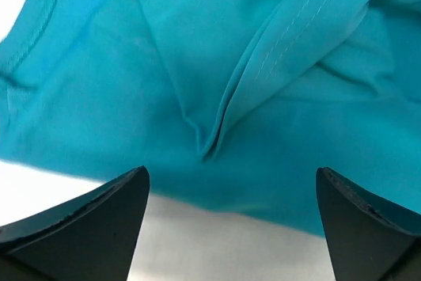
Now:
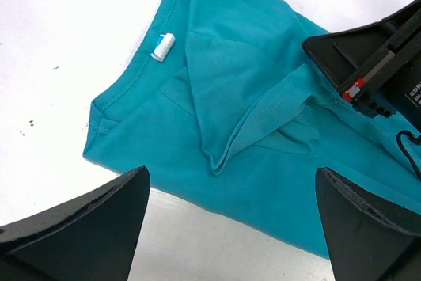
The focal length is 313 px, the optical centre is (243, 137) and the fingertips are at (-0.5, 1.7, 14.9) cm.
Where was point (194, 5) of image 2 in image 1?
out of view
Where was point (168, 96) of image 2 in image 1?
[110, 32]
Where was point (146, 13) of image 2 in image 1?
out of view
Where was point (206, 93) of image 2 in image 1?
[171, 16]
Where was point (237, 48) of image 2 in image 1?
out of view
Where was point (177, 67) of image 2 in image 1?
out of view
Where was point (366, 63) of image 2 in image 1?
out of view
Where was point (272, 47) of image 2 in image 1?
out of view
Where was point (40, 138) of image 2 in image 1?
out of view
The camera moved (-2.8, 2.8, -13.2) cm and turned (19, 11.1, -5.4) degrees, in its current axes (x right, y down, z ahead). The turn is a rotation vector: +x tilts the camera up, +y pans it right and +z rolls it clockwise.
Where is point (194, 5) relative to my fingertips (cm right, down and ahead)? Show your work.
Same point in image 1: out of view, so can't triangulate
Estimated depth ≈ 30.1 cm
Right of the camera = (x - centre x) × depth / focal length = (194 - 243) × 30.1 / 313 = -4.7 cm
Down from the camera = (y - centre y) × depth / focal length = (5 - 137) × 30.1 / 313 = -12.7 cm
From the fingertips = (right, down, depth) - fingertips = (-4.7, -12.7, 30.1) - (-0.5, 1.7, 14.9) = (-4.2, -14.4, 15.2) cm
Between the fingers? no
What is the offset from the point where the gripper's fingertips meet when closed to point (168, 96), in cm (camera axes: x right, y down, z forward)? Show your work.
Same point in image 1: (110, 32)
Lens distortion: small
Corrected for the turn = (110, 32) rotated by (-19, -11.1, 5.4) degrees = (49, 119)
Shift in x = 49 - 168 = -119 px
Pixels from centre = 49 - 243 = -194 px
Depth = (focal length × move right - pixels from centre × move ahead) / shift = (313 × (-2.8) - (-194) × (-13.2)) / (-119) = (-876.4 - 2560.8) / (-119) = -3437.2 / (-119) = 28.9 cm
Right of the camera = (x - centre x) × depth / focal length = (168 - 243) × 28.9 / 313 = -6.9 cm
Down from the camera = (y - centre y) × depth / focal length = (96 - 137) × 28.9 / 313 = -3.8 cm
From the fingertips = (right, down, depth) - fingertips = (-6.9, -3.8, 28.9) - (-0.5, 1.7, 14.9) = (-6.4, -5.5, 14.0) cm
Between the fingers? no
